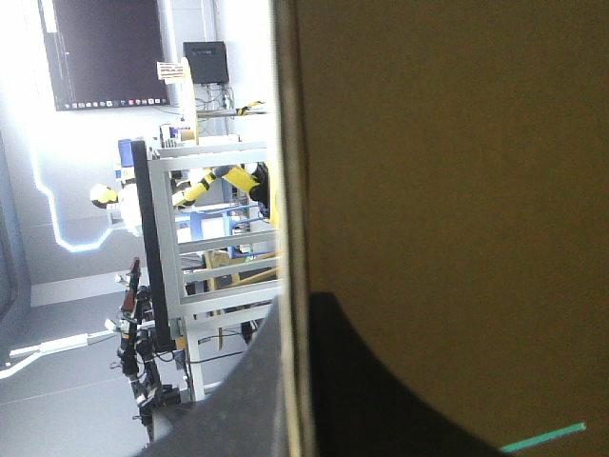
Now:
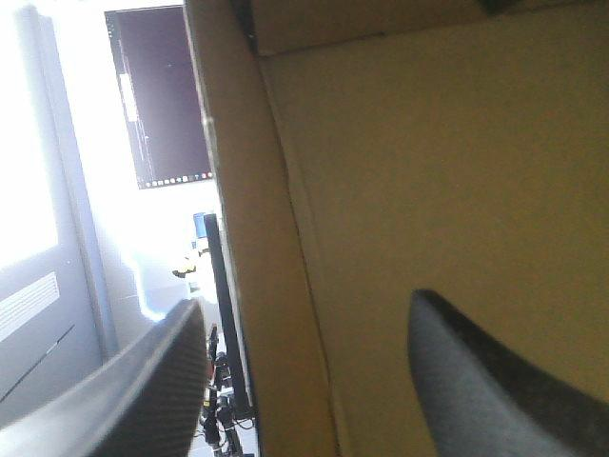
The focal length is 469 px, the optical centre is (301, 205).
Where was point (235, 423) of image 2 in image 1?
[155, 355]
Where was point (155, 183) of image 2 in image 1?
[75, 105]
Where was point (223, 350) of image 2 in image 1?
[145, 284]
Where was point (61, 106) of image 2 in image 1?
out of view
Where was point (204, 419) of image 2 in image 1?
[122, 351]
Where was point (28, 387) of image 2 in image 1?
out of view
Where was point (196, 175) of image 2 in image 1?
[122, 101]
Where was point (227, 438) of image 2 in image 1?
[146, 370]
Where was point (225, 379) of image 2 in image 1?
[147, 312]
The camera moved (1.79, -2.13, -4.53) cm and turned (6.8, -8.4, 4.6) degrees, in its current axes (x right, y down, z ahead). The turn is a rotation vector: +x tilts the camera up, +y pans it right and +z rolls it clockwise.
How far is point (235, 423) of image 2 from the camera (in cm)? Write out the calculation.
Same point in image 1: (155, 355)
Lens distortion: small
With the camera's turn undone = (155, 355) rotated by (-6.8, 8.4, -4.6) degrees = (237, 422)
Disparity in x = 237 - 235 = 2 px, too small to triangulate
Depth by eye ≈ 182.7 cm
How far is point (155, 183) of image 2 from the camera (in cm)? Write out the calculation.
Same point in image 1: (75, 105)
Lens distortion: small
With the camera's turn undone = (75, 105) rotated by (-6.8, 8.4, -4.6) degrees = (153, 180)
Disparity in y = 180 - 183 = -3 px, too small to triangulate
Depth by eye ≈ 473.0 cm
